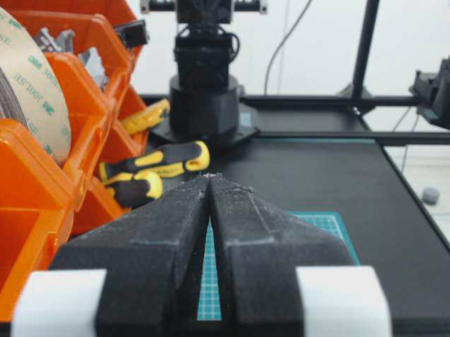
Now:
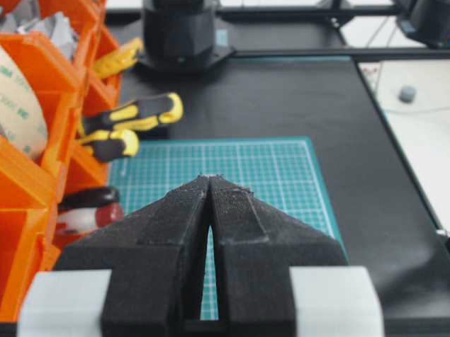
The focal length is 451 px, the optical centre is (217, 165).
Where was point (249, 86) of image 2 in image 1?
[273, 163]
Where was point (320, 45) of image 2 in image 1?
[344, 130]
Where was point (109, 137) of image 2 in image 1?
[133, 178]
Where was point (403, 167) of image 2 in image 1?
[442, 244]
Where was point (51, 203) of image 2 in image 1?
[68, 207]
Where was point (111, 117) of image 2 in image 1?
[135, 163]
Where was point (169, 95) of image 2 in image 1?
[197, 143]
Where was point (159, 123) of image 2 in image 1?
[185, 171]
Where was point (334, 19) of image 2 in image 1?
[355, 108]
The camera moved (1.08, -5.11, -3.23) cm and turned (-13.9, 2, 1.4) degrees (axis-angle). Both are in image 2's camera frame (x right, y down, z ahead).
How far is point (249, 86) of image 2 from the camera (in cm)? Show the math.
Same point in image 1: (273, 163)
Lens distortion: small
Without the rotation = (273, 163) rotated by (13.9, -2, -1.4) degrees = (257, 50)
Parallax in y = 50 - 86 = -36 px
Pixels from centre = 50 - 165 = -115 px
Depth = (focal length * move down - pixels from centre * move ahead) / parallax = (451 * (-5.11) - (-115) * (-3.23)) / (-36) = (-2304.61 - 371.45) / (-36) = -2676.06 / (-36) = 74.3 cm
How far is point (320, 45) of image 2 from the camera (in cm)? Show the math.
Same point in image 1: (344, 130)
Lens distortion: small
Without the rotation = (344, 130) rotated by (13.9, -2, -1.4) degrees = (331, 13)
Parallax in y = 13 - 45 = -32 px
Pixels from centre = 13 - 165 = -152 px
Depth = (focal length * move down - pixels from centre * move ahead) / parallax = (451 * (-5.11) - (-152) * (-3.23)) / (-32) = (-2304.61 - 490.96) / (-32) = -2795.57 / (-32) = 87.4 cm
